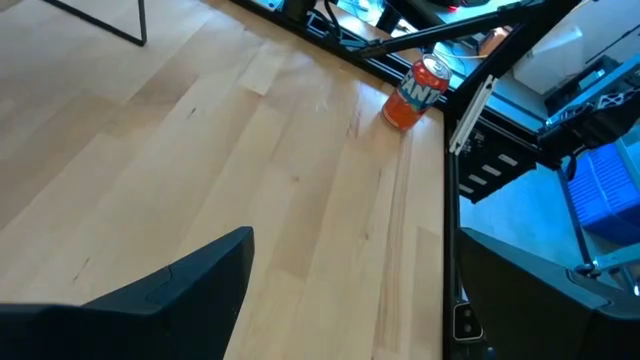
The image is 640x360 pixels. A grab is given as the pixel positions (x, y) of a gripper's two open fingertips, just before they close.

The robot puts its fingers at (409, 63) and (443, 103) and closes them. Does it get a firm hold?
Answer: Yes

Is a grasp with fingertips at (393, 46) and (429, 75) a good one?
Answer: No

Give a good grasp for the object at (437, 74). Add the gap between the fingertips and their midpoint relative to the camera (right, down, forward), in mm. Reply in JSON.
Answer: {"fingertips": [[404, 65], [446, 98]], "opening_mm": 85, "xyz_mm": [164, -163, 518]}

